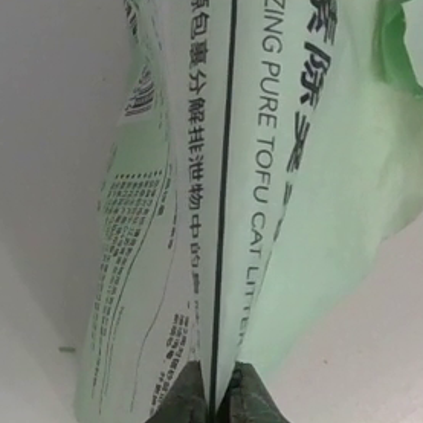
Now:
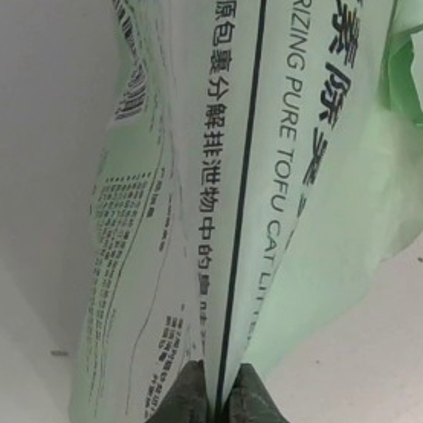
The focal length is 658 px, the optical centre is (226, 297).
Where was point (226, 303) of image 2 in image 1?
moved
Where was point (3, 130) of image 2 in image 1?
[14, 125]
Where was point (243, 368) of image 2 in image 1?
on the gripper
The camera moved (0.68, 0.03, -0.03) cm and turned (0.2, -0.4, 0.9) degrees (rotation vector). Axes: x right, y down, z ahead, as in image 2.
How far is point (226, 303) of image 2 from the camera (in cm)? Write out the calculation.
Same point in image 1: it moved, so can't triangulate
Depth by eye: about 12.2 cm
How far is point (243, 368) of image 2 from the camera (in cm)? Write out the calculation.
Same point in image 1: it moves with the camera, so can't triangulate
Depth by eye: about 13.1 cm
